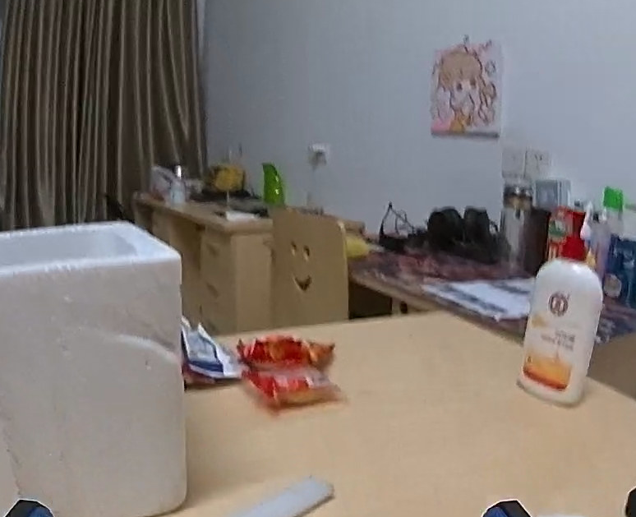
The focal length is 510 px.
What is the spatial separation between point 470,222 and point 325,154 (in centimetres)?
104.2

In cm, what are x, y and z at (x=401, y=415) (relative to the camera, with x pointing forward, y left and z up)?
(43.0, -7.6, -13.7)

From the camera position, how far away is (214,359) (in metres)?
0.476

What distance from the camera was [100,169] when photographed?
10.914 feet

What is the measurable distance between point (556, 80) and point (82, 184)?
3.057 meters

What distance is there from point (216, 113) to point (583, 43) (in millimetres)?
2731

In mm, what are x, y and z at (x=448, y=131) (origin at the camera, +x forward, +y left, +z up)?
(1587, -425, 425)

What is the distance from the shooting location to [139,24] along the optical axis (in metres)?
3.290

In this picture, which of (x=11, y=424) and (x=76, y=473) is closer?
(x=11, y=424)

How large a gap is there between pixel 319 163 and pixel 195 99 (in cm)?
173.4

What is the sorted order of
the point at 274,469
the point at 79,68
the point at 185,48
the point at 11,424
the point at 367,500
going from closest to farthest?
the point at 11,424
the point at 367,500
the point at 274,469
the point at 79,68
the point at 185,48

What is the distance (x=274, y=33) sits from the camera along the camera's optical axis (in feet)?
8.531

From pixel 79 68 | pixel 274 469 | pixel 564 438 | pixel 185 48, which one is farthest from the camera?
pixel 185 48

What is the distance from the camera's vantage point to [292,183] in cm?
252.5

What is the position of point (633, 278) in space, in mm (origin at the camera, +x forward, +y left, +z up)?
(997, -722, -10)

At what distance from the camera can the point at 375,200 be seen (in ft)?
6.415

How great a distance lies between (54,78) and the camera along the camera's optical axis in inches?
119.51

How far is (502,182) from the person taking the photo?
1414mm

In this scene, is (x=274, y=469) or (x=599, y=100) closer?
(x=274, y=469)

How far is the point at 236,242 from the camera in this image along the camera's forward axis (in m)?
1.741

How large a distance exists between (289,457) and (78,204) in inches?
133.79

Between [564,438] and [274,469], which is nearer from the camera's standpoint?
[274,469]

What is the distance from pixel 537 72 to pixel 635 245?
0.556m
